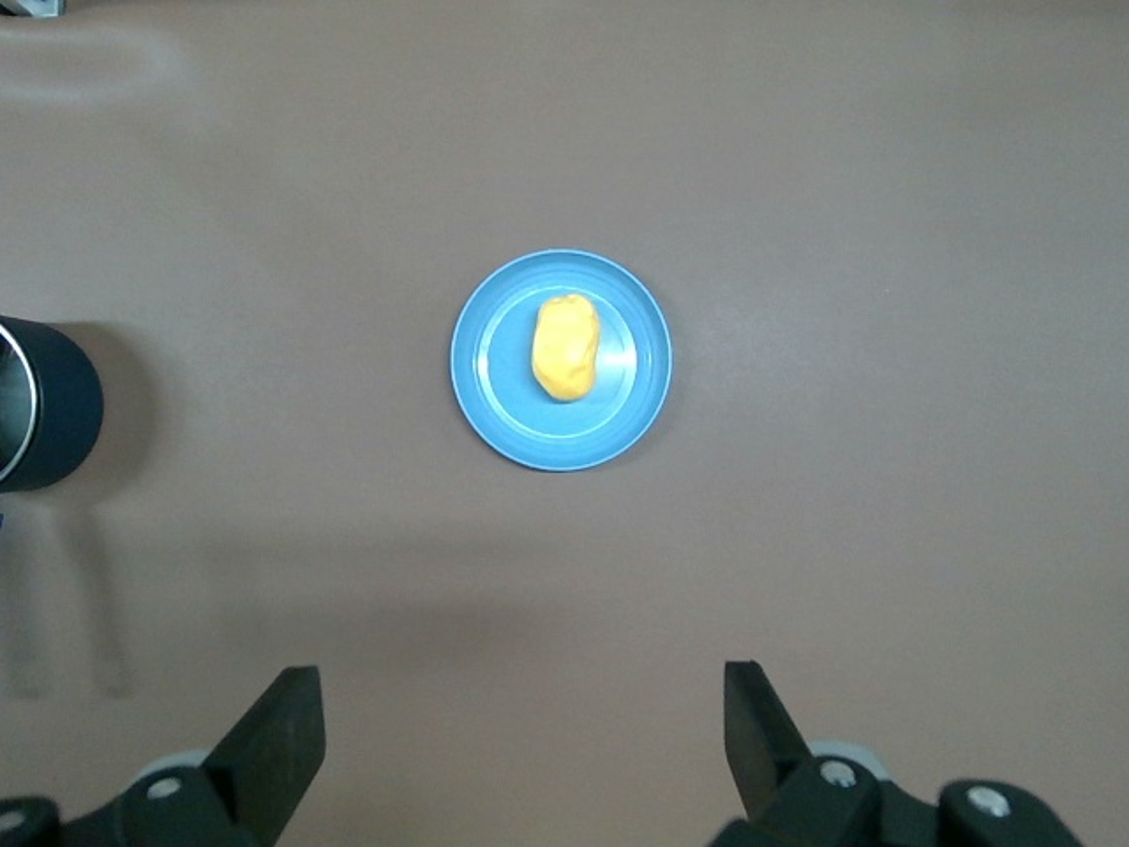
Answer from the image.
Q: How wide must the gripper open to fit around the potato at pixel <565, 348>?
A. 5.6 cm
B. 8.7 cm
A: A
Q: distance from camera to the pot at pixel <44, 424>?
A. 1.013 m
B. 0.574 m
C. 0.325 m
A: B
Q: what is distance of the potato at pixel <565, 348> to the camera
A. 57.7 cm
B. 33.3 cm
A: A
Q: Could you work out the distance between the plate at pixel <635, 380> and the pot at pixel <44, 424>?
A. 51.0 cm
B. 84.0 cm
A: A
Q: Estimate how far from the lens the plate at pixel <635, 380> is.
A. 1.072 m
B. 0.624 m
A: B
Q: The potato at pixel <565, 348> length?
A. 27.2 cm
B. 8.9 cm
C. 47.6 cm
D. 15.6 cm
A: B
